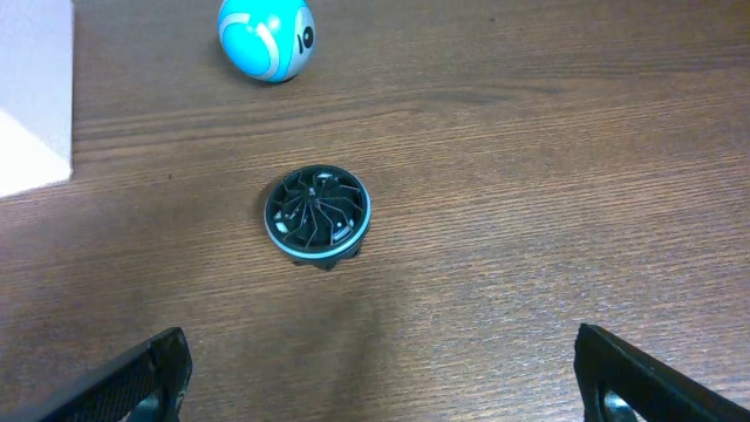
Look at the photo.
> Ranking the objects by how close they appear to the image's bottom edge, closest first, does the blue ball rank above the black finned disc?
No.
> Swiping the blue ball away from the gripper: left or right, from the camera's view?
Left.
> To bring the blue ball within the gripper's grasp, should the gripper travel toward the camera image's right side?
No.
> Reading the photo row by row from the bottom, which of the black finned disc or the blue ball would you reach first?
The black finned disc.
